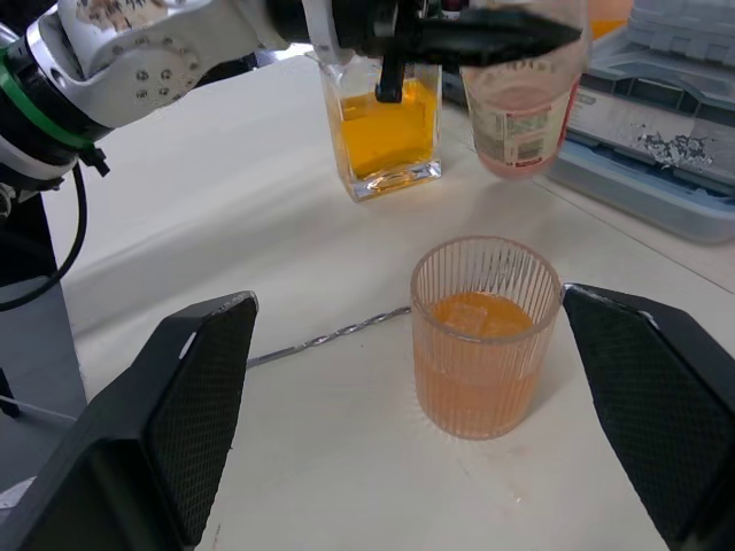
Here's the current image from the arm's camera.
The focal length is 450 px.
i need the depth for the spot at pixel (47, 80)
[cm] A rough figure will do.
23 cm
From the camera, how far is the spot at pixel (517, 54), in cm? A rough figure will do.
23 cm
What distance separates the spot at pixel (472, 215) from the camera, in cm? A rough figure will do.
39 cm
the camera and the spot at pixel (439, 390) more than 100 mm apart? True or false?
true
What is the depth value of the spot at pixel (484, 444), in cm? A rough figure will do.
25 cm
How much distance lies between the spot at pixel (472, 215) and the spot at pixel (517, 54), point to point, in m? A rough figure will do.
0.17 m
